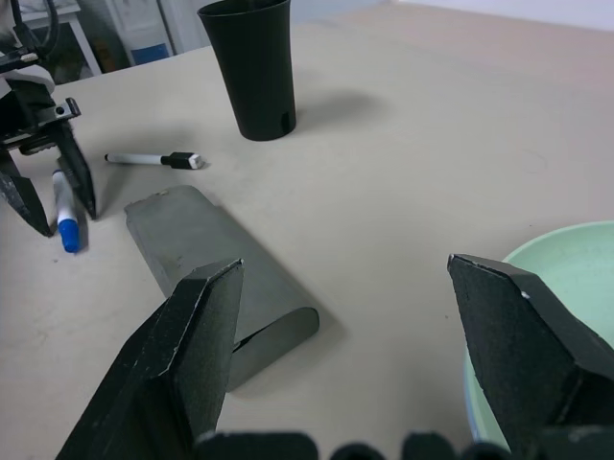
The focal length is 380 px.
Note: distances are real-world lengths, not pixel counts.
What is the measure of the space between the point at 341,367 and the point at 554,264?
118 mm

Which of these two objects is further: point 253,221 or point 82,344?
point 253,221

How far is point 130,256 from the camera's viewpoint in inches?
10.37

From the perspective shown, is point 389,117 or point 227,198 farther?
point 389,117

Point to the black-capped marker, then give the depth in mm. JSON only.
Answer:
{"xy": [154, 159], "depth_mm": 342}

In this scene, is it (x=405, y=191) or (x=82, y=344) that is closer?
(x=82, y=344)

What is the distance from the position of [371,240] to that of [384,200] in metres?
0.043

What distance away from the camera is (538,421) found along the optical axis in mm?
66

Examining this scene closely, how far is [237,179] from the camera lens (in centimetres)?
31.6

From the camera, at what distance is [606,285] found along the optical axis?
18.3 centimetres

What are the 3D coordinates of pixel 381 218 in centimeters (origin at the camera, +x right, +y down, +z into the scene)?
(5.4, -0.8, 25.6)

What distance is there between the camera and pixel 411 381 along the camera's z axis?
0.168 m

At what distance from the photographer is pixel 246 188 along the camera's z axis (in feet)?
1.000

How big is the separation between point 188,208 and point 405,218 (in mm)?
144

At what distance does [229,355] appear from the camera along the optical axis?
9.2cm

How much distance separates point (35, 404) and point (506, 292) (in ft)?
0.720

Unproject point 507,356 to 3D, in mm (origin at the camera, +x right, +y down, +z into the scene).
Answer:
(41, 25, 74)

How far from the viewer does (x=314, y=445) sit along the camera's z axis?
0.168 feet
